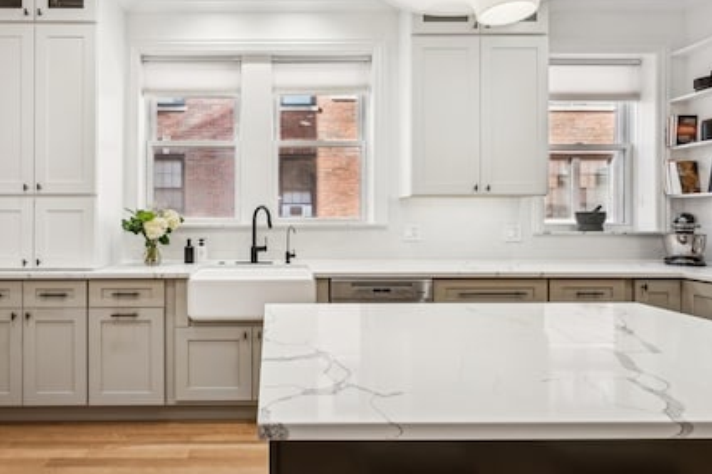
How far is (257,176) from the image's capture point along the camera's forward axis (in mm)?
3734

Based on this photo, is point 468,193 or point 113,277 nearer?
point 113,277

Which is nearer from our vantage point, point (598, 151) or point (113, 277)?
point (113, 277)

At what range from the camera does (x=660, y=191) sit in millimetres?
3972

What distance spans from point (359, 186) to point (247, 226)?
2.86 ft

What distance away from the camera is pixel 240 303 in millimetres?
2929

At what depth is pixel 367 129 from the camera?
388cm

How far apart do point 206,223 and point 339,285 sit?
3.89ft

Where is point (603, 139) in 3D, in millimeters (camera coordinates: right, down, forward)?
(1774, -708, 4079)

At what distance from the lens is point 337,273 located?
3.10m

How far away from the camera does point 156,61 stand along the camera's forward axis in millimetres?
3662

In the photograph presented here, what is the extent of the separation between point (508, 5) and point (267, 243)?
8.88ft

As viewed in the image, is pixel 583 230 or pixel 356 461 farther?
pixel 583 230

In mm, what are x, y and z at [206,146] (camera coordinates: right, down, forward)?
(-1093, -660, 3739)

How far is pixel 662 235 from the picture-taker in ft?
13.1

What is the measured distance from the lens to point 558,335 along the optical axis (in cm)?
147

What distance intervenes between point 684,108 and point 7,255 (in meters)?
4.61

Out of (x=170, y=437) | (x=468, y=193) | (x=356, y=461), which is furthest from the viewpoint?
(x=468, y=193)

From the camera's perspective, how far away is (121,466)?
8.20ft

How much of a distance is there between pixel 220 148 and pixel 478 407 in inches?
128

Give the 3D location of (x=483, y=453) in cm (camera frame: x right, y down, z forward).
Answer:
(24, 42, 106)

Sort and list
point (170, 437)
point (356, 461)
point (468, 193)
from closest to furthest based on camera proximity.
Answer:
point (356, 461) < point (170, 437) < point (468, 193)

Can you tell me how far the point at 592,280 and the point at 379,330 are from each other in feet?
7.22
